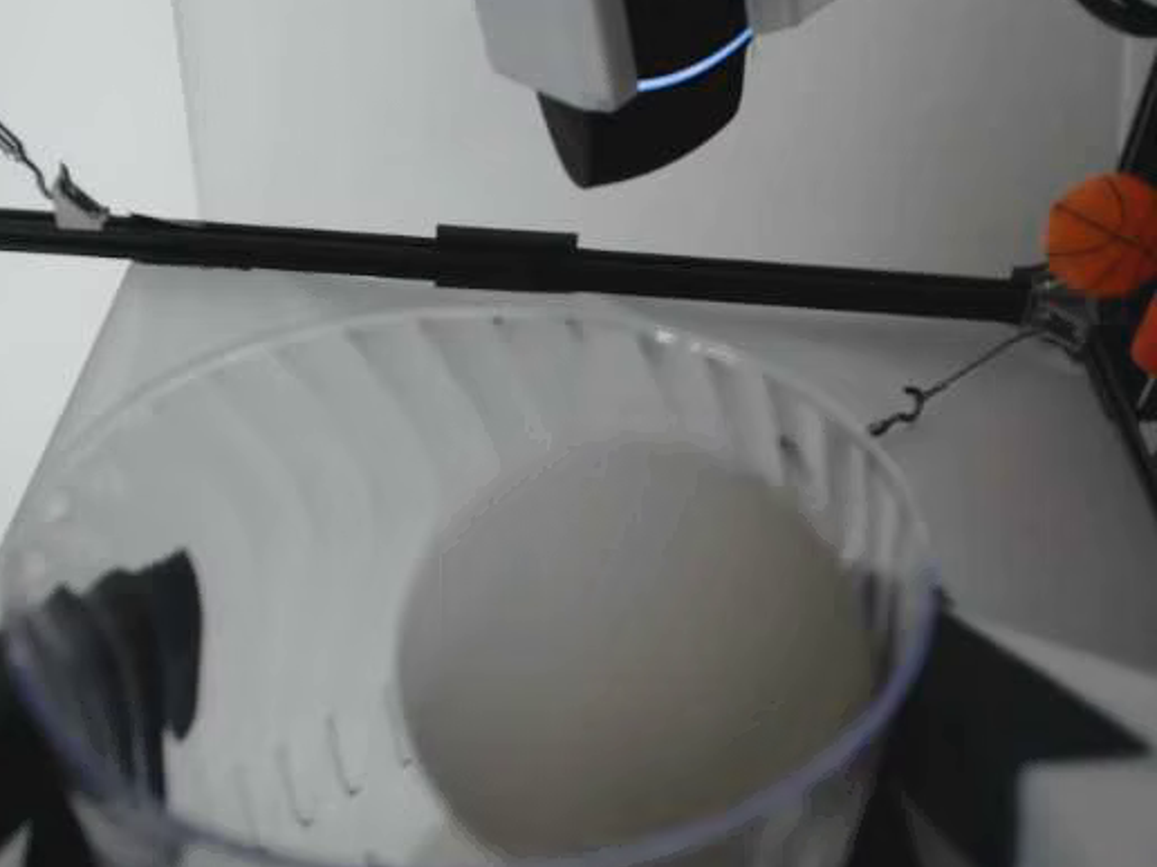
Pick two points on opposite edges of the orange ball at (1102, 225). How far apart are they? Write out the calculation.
Physical size ~ 6.4 cm
Endpoints: (1102, 175), (1102, 296)
Size in pixels = 296 - 175 = 121 px
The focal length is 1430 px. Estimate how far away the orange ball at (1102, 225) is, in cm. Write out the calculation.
Depth = focal length * physical size / size in pixels = 1430 * 6.4 / 121 = 75.6 cm
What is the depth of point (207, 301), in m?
0.848
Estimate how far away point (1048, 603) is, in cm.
65.6
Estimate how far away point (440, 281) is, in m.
0.854
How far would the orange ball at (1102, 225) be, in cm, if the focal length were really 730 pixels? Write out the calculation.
Depth = focal length * physical size / size in pixels = 730 * 6.4 / 121 = 38.6 cm
